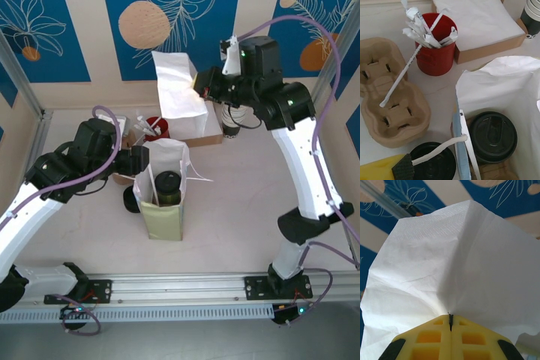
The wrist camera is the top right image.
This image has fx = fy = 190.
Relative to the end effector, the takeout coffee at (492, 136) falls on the right.
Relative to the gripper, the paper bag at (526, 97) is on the right.
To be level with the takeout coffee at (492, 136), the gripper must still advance 0.184 metres.
